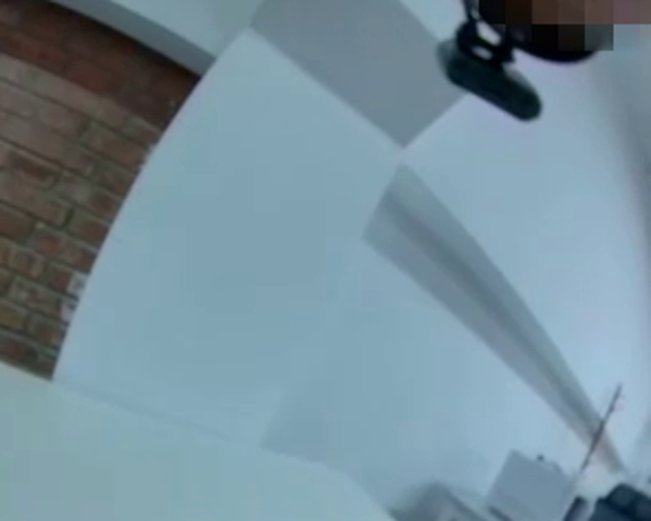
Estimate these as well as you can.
The distance of the surface at (76, 356) from the surface at (175, 96) is about 22.4 inches.
The additional distance from the camera to the surface at (431, 111), beyond the surface at (206, 323), is 5.5 inches.
From where the picture was taken, the surface at (175, 96) is about 28.0 inches away.
The depth of the surface at (241, 76) is 23.3 inches.
Looking through the camera, the surface at (137, 409) is about 19.0 inches away.
Measured from the camera, the surface at (76, 356) is 17.7 inches away.
From the lens, the surface at (124, 369) is about 19.0 inches away.
